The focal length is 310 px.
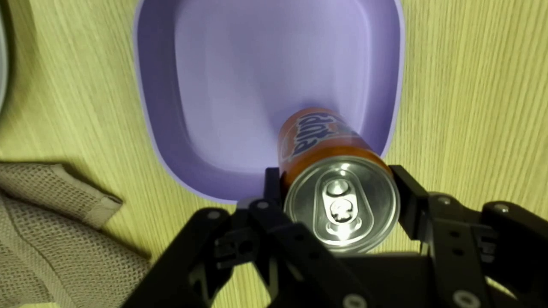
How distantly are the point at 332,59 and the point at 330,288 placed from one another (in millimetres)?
199

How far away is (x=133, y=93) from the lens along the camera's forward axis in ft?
0.814

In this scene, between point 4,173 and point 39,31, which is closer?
point 39,31

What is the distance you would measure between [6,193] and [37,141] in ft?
0.180

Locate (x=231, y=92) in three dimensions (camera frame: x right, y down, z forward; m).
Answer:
(-0.036, -0.049, 0.248)

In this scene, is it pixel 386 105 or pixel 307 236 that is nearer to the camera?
pixel 307 236

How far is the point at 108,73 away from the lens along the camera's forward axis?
0.242 meters

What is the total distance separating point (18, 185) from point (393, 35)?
32.1 cm

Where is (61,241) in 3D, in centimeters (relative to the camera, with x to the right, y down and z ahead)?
(-18.7, 7.6, 27.5)

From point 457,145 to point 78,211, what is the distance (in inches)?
13.30

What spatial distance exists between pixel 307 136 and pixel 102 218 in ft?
0.716

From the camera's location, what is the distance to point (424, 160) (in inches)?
10.75

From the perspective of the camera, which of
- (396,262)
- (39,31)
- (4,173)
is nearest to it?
(396,262)

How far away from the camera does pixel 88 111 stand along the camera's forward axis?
0.830ft

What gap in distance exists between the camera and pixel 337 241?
0.499ft

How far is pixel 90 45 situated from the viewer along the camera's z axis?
9.22 inches

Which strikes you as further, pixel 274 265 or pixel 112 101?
pixel 112 101

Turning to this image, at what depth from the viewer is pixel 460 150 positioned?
10.61 inches

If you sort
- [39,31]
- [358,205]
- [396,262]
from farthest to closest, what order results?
1. [39,31]
2. [358,205]
3. [396,262]

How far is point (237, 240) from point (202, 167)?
15.4cm

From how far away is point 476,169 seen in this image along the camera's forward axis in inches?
10.90

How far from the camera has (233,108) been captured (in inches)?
9.96

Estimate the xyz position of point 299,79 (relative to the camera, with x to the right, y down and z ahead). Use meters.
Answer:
(0.018, -0.059, 0.245)
